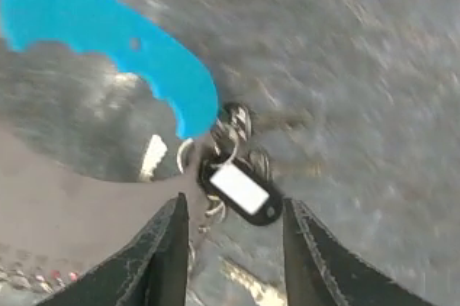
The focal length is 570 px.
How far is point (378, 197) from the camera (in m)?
0.295
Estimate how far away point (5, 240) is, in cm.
23.3
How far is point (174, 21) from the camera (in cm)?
30.7
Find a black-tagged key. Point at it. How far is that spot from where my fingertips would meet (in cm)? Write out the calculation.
Where the fingertips would meet: pixel (235, 211), depth ≈ 14.9 cm
Black-tagged key: pixel (234, 182), depth ≈ 29.5 cm
Forward = object depth - fingertip depth = 29.5 - 14.9 = 14.6 cm
Right of the fingertips ≈ -0.2 cm
Down from the fingertips ≈ 0.5 cm
Total distance = √(forward² + right² + down²) = √(14.6² + (-0.2)² + 0.5²) = 14.6 cm
